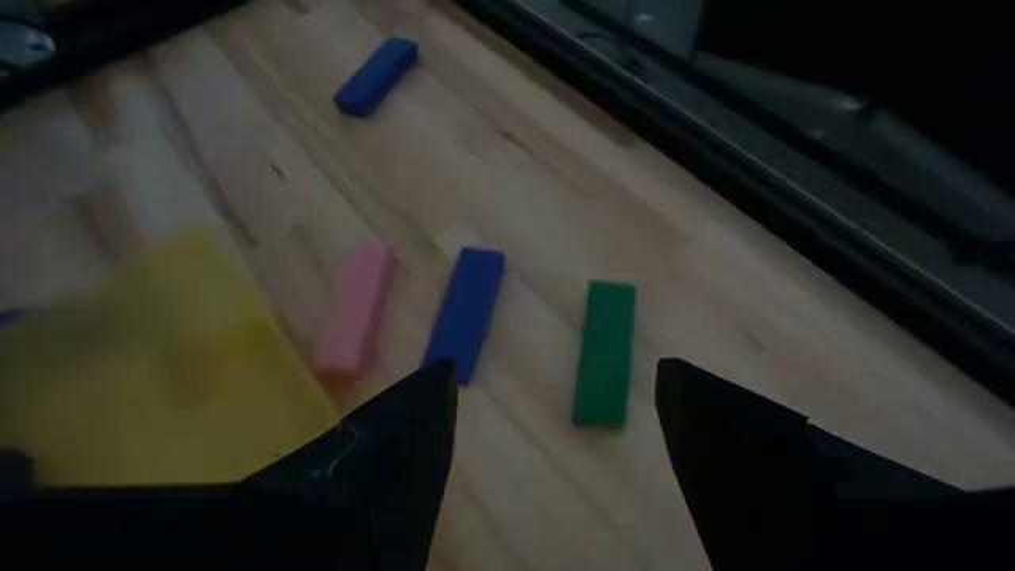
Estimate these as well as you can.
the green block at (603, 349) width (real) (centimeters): 2.5
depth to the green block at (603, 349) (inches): 10.1
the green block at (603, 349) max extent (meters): 0.076
